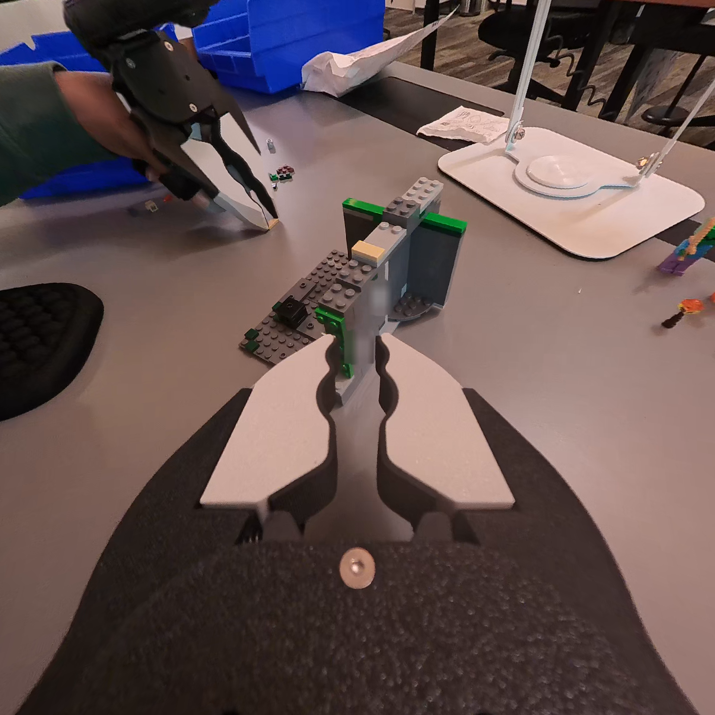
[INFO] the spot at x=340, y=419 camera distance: 0.195 metres
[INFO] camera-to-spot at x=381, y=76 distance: 0.553 metres
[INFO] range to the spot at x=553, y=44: 1.278 metres
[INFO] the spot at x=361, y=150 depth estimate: 0.399 metres
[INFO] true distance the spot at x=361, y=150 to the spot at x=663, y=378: 0.403 metres
